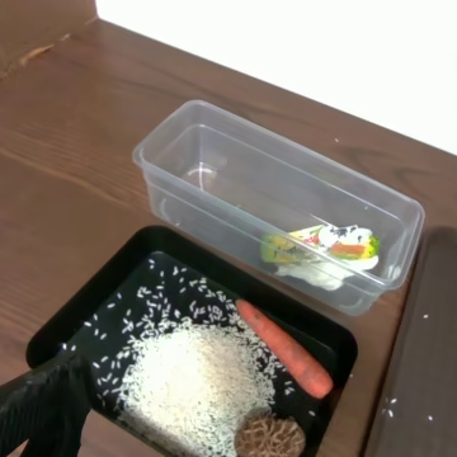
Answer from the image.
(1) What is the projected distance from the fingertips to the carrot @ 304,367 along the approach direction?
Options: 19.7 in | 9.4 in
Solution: 9.4 in
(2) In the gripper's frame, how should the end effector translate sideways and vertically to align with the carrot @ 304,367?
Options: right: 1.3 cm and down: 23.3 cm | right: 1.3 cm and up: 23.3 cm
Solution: right: 1.3 cm and down: 23.3 cm
